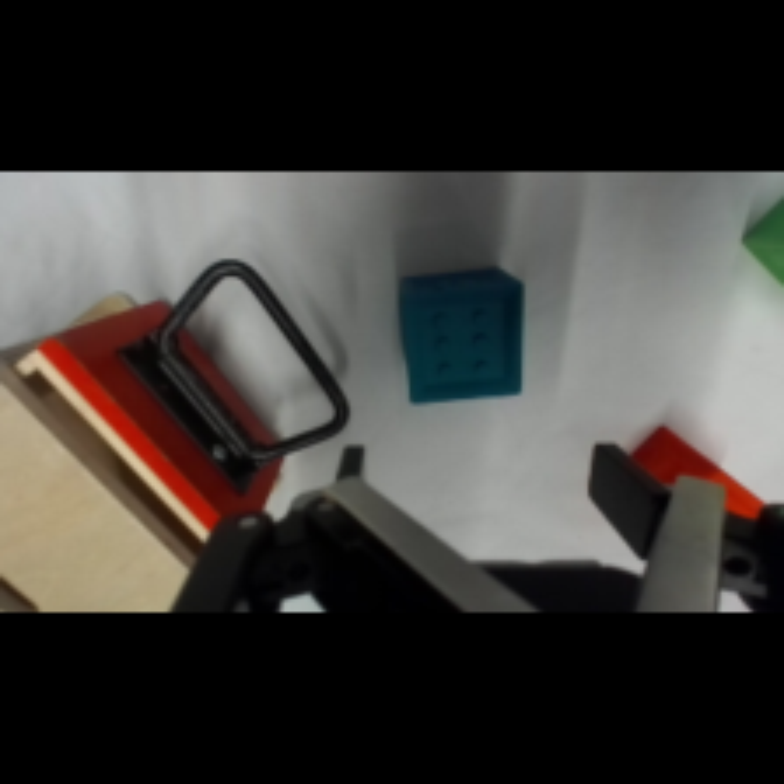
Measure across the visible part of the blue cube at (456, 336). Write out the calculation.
Real size ≈ 5.4 cm
Endpoints: (404, 336), (519, 336)
Apparent size = 519 - 404 = 115 px
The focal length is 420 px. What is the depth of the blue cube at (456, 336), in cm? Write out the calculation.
Depth = focal length × real size / apparent size = 420 × 5.4 / 115 = 19.7 cm
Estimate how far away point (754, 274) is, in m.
0.234
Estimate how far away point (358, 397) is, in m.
0.263
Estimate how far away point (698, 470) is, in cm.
23.7
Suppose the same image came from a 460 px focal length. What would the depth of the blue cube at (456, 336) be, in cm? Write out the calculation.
Depth = focal length × real size / apparent size = 460 × 5.4 / 115 = 21.6 cm
